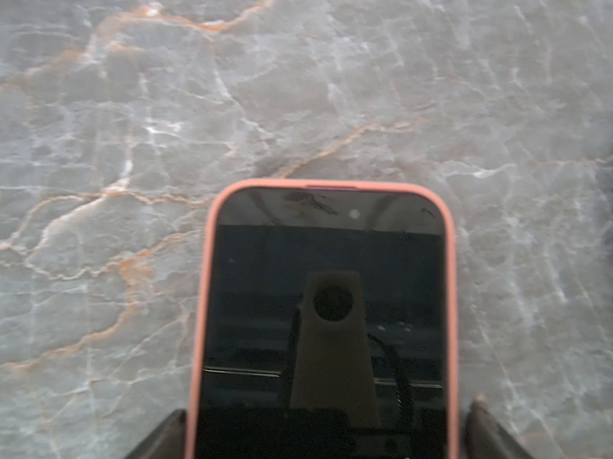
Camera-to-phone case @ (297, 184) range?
About 9.9 cm

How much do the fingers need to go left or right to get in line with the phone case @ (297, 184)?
Left by 0.7 cm

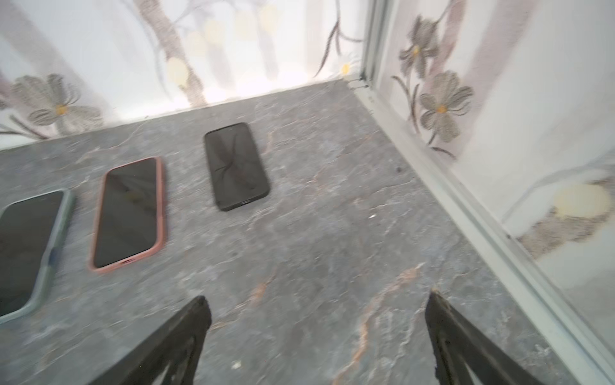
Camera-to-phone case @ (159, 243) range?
About 26.0 cm

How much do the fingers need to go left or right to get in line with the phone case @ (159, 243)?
Left by 18.5 cm

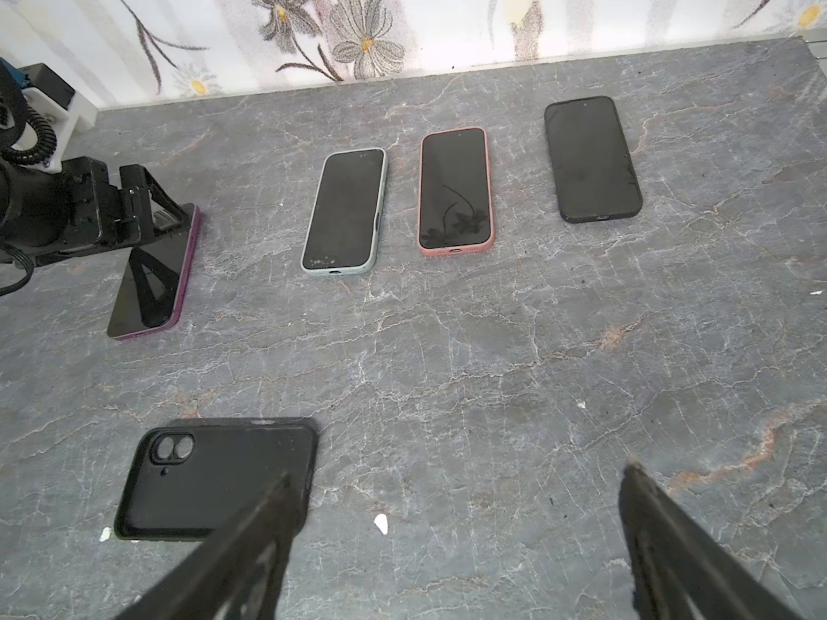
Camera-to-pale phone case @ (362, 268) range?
About 35.0 cm

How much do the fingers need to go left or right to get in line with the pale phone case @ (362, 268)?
Left by 8.6 cm

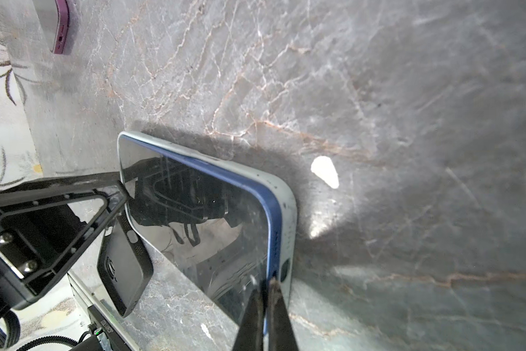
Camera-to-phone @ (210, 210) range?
About 11.0 cm

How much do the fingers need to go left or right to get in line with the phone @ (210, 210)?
Left by 2.5 cm

